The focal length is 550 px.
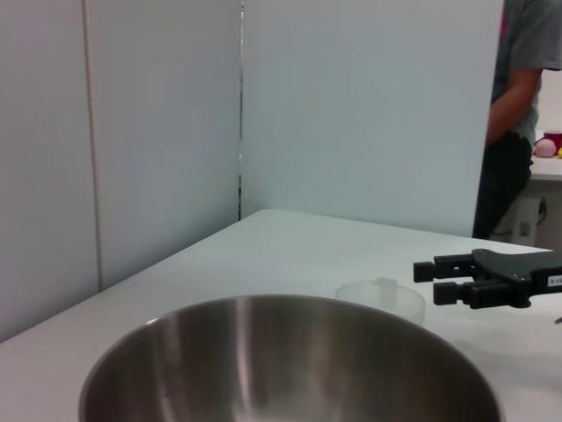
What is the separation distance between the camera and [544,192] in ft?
5.672

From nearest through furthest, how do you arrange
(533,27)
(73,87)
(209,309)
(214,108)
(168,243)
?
(209,309)
(73,87)
(168,243)
(214,108)
(533,27)

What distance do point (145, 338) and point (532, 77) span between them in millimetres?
1169

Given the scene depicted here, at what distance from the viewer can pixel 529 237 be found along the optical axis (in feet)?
5.859

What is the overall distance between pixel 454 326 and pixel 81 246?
0.397 metres

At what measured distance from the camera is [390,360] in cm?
36.6

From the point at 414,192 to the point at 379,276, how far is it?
9.36 inches

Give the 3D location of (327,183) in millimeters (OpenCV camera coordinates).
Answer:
(77, -46, 924)

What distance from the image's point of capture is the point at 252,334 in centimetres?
38.7

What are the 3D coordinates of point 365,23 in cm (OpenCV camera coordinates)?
(12.6, -28.0, 83.6)

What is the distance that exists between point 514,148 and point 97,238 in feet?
3.870

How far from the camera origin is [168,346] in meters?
0.356

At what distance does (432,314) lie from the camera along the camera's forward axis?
0.586m

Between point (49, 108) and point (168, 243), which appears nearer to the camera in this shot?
point (49, 108)

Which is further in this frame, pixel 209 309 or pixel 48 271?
pixel 48 271

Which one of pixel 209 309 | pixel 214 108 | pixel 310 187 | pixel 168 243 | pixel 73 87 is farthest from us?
pixel 310 187

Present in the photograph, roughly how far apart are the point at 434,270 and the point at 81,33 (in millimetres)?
414

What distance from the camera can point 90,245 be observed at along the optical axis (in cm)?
60.9

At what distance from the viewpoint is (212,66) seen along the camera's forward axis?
2.695 feet

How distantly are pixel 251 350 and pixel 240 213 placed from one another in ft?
2.030

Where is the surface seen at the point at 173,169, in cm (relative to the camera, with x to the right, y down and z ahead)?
(-14.6, -5.7, 75.0)

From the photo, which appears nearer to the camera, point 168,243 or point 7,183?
point 7,183

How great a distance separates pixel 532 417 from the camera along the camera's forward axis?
422mm
